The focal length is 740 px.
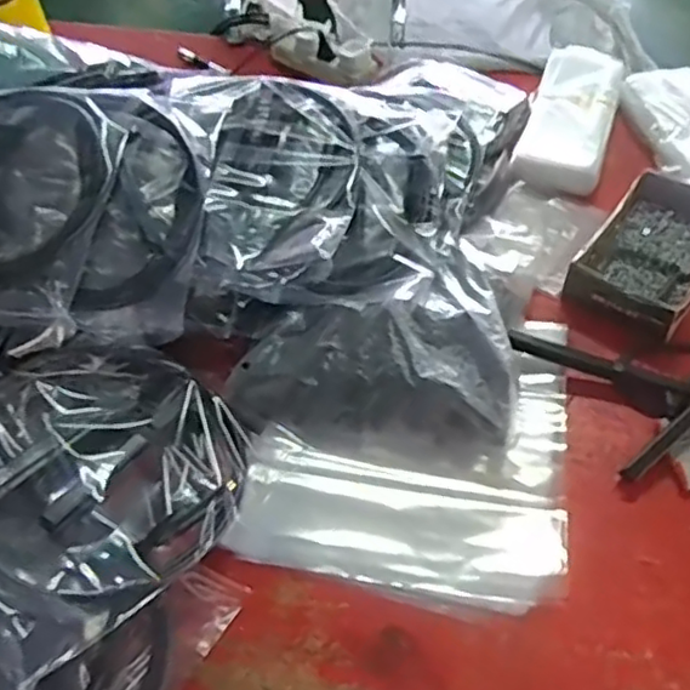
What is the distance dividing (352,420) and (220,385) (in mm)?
149

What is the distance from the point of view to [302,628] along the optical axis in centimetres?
58.8

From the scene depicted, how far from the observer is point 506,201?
0.886 metres

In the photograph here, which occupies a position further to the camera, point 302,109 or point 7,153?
point 302,109

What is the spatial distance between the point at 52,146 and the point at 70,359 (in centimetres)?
23.1

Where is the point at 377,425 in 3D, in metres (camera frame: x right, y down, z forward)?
(0.030, 0.073, 0.677)

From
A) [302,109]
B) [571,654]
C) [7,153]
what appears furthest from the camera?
[302,109]

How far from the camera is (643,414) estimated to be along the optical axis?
686 millimetres

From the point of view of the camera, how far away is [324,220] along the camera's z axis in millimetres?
743

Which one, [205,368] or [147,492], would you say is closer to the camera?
[147,492]

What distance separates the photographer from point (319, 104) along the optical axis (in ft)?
2.860

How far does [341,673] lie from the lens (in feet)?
1.849

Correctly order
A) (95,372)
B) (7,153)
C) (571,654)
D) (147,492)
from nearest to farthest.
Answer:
(571,654) → (147,492) → (95,372) → (7,153)

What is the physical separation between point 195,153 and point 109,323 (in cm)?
19.5

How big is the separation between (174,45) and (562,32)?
64.6 centimetres

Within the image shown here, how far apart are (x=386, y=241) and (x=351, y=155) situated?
11.3 centimetres

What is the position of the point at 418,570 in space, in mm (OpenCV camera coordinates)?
(61, 185, 606)

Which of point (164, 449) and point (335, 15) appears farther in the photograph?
point (335, 15)

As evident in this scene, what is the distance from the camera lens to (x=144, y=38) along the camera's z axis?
1.265 m

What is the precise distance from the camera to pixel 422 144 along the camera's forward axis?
836 millimetres

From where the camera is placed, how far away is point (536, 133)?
959 mm

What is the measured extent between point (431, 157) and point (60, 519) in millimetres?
524

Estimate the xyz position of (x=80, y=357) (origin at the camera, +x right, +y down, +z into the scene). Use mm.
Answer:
(-245, 11, 706)
